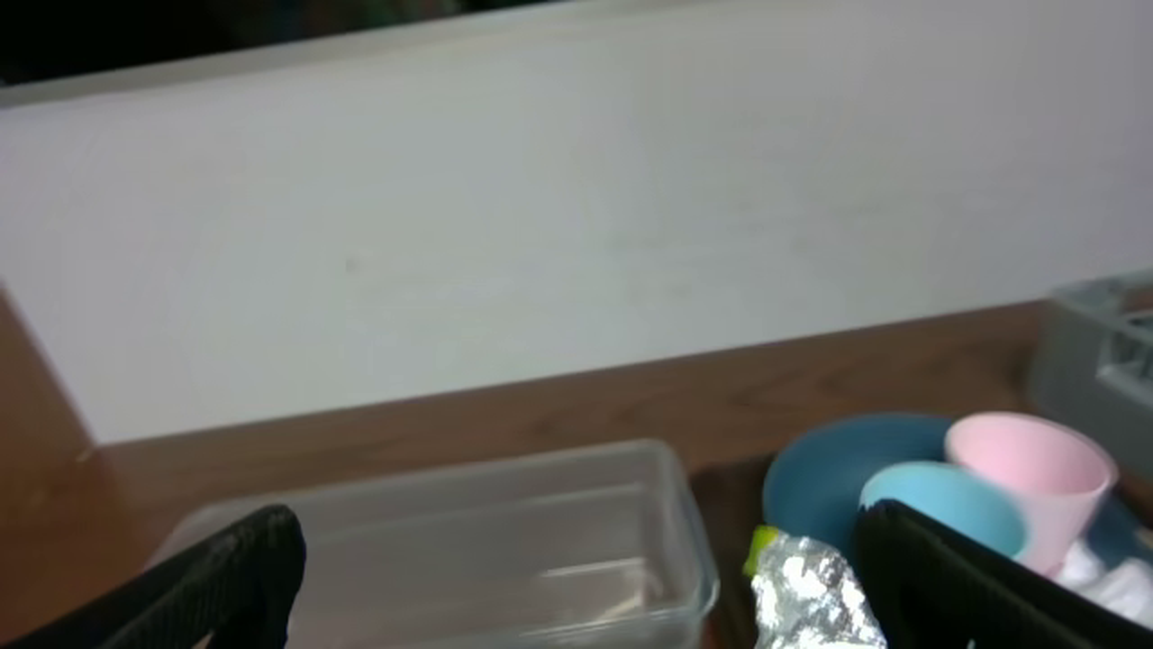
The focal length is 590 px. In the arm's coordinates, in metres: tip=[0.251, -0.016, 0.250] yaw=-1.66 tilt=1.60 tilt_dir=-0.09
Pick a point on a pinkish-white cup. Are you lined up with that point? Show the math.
Pinkish-white cup: at (1018, 449)
Where the gripper would land if lowered vertically: below the image
Error right in the image ~ 0.250 m
Error up in the image ~ 0.217 m
Image right, in the arm's axes = (cos(yaw), sin(yaw)) = (cos(-1.66), sin(-1.66)) = (-0.089, -0.996)
Image up, in the arm's axes = (-sin(yaw), cos(yaw)) = (0.996, -0.089)
Move = error right * image right + error up * image up = 0.250 * (-0.089, -0.996) + 0.217 * (0.996, -0.089) = (0.194, -0.268) m
Target = tip + move = (0.251, -0.016) + (0.194, -0.268) = (0.445, -0.284) m
Length of the move = sqrt(0.194**2 + (-0.268)**2) = 0.331 m
Lined up (within 0.02 m)? 0.331 >= 0.02, so no
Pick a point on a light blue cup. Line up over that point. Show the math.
Light blue cup: at (934, 487)
Where the gripper would land if lowered vertically: below the image
Error right in the image ~ 0.185 m
Error up in the image ~ 0.191 m
Image right, in the arm's axes = (cos(yaw), sin(yaw)) = (cos(-1.66), sin(-1.66)) = (-0.089, -0.996)
Image up, in the arm's axes = (-sin(yaw), cos(yaw)) = (0.996, -0.089)
Move = error right * image right + error up * image up = 0.185 * (-0.089, -0.996) + 0.191 * (0.996, -0.089) = (0.174, -0.201) m
Target = tip + move = (0.251, -0.016) + (0.174, -0.201) = (0.425, -0.217) m
Length of the move = sqrt(0.174**2 + (-0.201)**2) = 0.266 m
Lined up before moving (within 0.02 m)? 0.266 >= 0.02, so no
